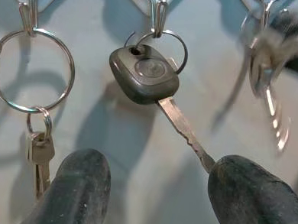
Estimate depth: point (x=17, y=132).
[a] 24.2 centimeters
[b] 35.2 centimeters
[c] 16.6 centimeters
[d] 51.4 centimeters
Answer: c
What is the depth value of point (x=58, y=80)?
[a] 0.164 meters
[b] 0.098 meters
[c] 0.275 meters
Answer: a
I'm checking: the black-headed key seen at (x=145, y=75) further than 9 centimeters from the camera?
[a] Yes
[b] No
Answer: a
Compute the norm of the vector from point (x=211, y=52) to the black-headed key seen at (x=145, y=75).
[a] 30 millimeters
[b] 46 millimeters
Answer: b
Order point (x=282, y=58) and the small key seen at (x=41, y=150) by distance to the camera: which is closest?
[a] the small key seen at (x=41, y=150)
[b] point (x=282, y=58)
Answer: b
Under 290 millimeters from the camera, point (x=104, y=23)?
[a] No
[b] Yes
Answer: b
